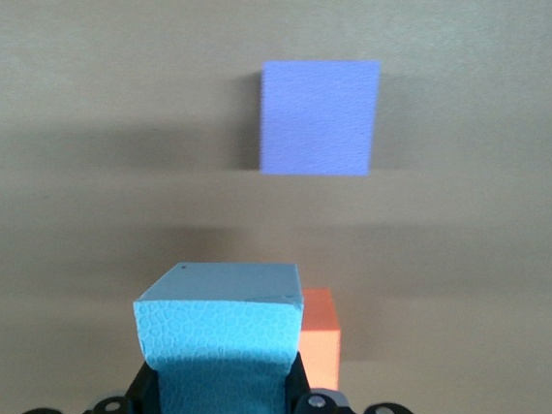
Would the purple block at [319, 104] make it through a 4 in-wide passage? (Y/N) Y
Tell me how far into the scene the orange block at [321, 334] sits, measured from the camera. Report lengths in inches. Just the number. 9.9
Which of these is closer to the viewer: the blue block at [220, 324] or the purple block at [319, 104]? blue block
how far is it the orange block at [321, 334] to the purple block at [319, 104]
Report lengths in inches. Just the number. 5.8
